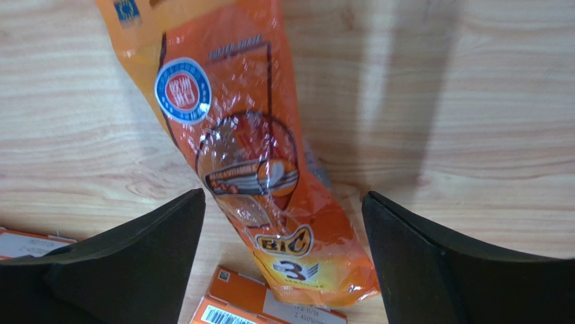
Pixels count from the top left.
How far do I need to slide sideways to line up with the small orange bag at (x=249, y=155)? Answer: 1.3cm to the left.
